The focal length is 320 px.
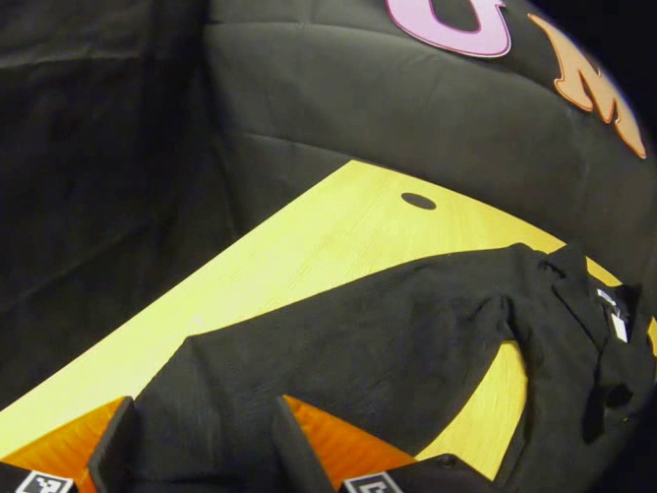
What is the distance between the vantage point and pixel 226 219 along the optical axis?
812mm

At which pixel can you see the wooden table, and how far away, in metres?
[309, 245], 0.232 metres

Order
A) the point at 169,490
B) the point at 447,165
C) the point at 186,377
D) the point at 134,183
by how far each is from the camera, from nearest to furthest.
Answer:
the point at 169,490
the point at 186,377
the point at 134,183
the point at 447,165

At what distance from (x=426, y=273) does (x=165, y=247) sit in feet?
1.774

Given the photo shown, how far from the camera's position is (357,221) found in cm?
28.8

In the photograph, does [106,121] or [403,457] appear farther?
[106,121]

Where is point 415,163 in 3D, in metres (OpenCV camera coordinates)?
(0.198, -0.196, 0.635)

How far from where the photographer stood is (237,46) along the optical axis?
0.589 m

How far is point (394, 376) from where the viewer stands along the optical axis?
15.1cm

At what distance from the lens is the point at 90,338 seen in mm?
398

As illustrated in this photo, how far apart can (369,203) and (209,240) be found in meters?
0.541

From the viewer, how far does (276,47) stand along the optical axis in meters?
0.583

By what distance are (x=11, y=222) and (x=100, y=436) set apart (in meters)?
0.374

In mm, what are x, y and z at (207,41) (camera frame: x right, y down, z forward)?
(-225, -589, 581)

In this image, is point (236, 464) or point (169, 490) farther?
point (236, 464)

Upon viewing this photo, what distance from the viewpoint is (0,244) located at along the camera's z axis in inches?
8.69

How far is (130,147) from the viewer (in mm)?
434

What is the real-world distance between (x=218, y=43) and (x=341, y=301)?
75.9 centimetres
